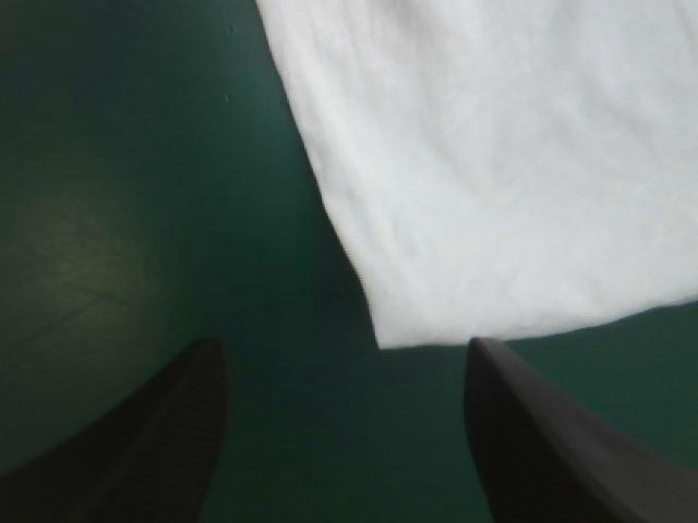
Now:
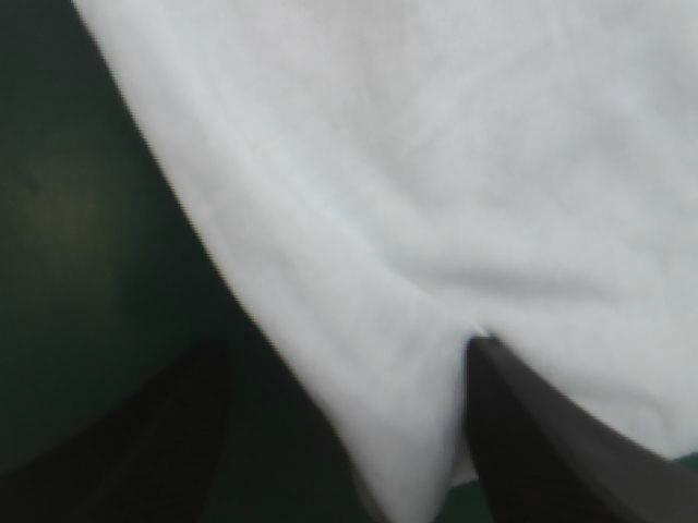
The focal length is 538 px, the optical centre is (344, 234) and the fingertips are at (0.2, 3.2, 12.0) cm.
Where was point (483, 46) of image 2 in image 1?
[488, 78]
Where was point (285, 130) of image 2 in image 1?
[379, 123]
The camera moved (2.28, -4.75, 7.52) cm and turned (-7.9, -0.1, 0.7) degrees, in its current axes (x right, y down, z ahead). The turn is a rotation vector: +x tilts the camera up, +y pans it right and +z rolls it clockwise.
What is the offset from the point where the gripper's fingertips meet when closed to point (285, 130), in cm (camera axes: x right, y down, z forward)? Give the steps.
Same point in image 1: (379, 123)
Lens distortion: small
With the camera's turn undone = (379, 123) rotated by (7.9, 0.1, -0.7) degrees = (379, 42)
Disparity in x = 379 - 285 = 94 px
Pixels from centre = 379 - 344 = 35 px
Depth = (focal length × move right - pixels from centre × move ahead) / disparity = (538 × 2.28 - 35 × 7.52) / 94 = (1226.64 - 263.2) / 94 = 963.44 / 94 = 10.2 cm
Right of the camera = (x - centre x) × depth / focal length = (285 - 344) × 10.2 / 538 = -1.1 cm
Down from the camera = (y - centre y) × depth / focal length = (130 - 234) × 10.2 / 538 = -2.0 cm
Offset = (right, down, depth) - fingertips = (-1.1, -2.0, 10.2) - (0.2, 3.2, 12.0) = (-1.3, -5.2, -1.8) cm
Would the fingertips close on that exact spot? no
